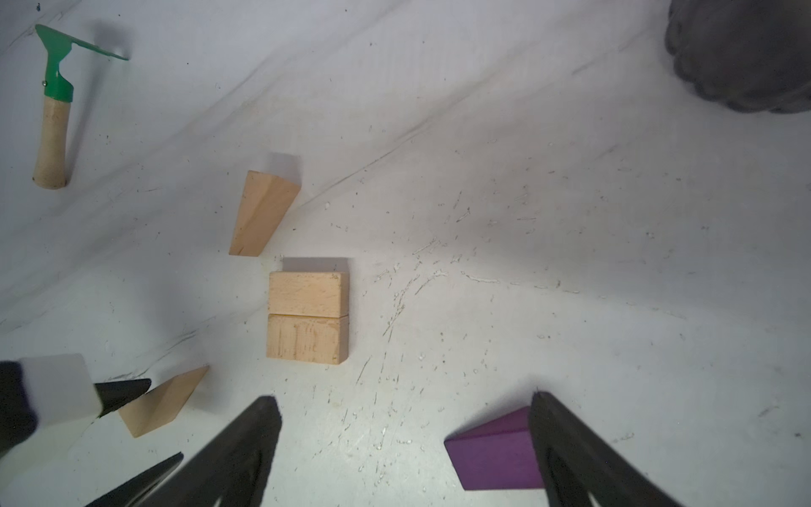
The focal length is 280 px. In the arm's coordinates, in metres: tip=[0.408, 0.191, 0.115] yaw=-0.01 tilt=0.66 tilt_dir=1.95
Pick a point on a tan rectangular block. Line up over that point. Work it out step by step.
Tan rectangular block: pixel (302, 339)
Spot straight below the gripper: (444, 352)
Error right in the picture ≈ -0.099 m
Error up in the picture ≈ 0.005 m
Picture right, in the arm's axes = (cos(yaw), sin(yaw)) = (cos(-0.01), sin(-0.01)) = (1.000, -0.010)
Picture up, in the arm's axes = (-sin(yaw), cos(yaw)) = (0.010, 1.000)
Move = error right · picture right + error up · picture up = -0.099 · (1.000, -0.010) + 0.005 · (0.010, 1.000) = (-0.099, 0.006) m
Goal = tip + move = (0.408, 0.191) + (-0.099, 0.006) = (0.309, 0.197) m
Distance to move = √((-0.099)² + 0.006²) = 0.099 m
Lined up to begin with (within 0.02 m)? 0.099 ≥ 0.02, so no
